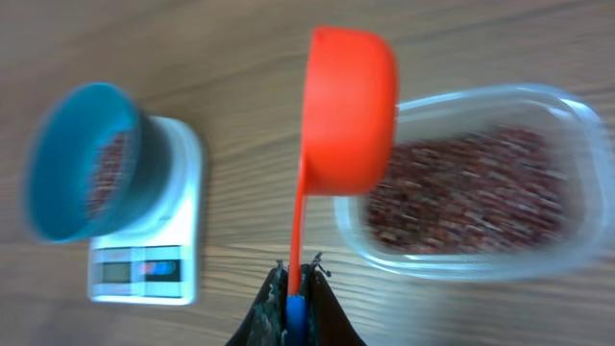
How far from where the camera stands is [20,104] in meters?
0.609

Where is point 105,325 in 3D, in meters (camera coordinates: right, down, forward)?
(-0.245, 0.189, 0.379)

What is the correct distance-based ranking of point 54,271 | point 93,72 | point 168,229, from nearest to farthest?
point 168,229, point 54,271, point 93,72

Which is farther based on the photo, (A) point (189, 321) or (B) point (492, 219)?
(A) point (189, 321)

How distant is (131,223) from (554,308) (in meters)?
0.373

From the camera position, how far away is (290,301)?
7.1cm

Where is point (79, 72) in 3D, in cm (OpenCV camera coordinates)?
(-40.3, -17.7, 55.1)

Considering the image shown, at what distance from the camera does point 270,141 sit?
350 mm

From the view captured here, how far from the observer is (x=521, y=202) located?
21.6cm

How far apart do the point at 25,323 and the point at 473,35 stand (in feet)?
2.188

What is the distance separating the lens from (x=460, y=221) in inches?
9.02

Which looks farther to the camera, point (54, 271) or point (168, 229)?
point (54, 271)

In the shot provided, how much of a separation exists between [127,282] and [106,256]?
48mm

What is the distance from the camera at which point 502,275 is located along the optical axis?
179 millimetres

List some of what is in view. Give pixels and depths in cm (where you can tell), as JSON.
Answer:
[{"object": "orange scoop", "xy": [351, 107], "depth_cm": 9.7}, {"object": "clear container", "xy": [567, 231]}]

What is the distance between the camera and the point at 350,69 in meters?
0.099

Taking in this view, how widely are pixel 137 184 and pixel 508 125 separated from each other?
0.317 metres

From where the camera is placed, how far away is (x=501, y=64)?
0.273m
